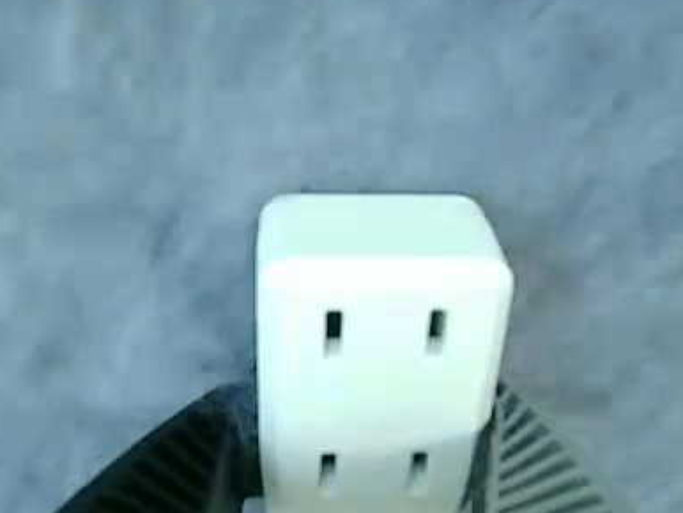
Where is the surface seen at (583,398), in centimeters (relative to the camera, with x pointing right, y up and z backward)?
(3.7, -2.2, -12.4)

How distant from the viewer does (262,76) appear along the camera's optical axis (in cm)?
9.1

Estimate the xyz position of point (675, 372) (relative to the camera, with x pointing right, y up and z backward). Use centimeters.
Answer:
(5.2, -1.8, -12.4)

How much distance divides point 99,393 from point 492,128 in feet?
0.205

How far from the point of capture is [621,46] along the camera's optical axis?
9.7 centimetres

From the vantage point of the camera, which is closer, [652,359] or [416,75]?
[416,75]

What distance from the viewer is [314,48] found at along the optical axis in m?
0.091

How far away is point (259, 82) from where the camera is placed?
92mm

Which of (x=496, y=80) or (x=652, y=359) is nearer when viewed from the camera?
(x=496, y=80)

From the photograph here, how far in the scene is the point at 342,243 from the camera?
9.4 cm

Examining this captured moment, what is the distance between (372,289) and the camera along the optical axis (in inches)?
3.66

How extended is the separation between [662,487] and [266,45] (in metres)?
0.101

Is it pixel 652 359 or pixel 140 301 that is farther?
pixel 652 359

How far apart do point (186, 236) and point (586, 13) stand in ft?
0.178

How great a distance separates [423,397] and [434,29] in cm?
4.5

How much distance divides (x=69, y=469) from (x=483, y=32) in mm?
81

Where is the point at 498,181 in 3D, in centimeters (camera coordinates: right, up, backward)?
(2.0, 1.0, -10.3)

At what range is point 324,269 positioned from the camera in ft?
0.301

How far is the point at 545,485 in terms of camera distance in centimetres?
9.9

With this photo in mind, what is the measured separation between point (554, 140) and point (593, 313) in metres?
0.029

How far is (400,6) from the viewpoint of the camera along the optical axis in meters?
0.090
